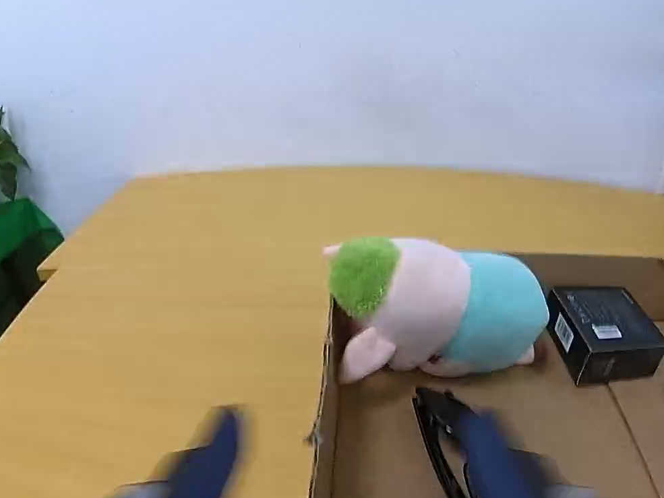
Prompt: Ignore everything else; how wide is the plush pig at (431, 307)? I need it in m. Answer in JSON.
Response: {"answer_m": 0.107}

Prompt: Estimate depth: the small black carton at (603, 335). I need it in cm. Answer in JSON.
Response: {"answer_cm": 32.2}

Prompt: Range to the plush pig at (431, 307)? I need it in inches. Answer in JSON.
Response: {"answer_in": 11.3}

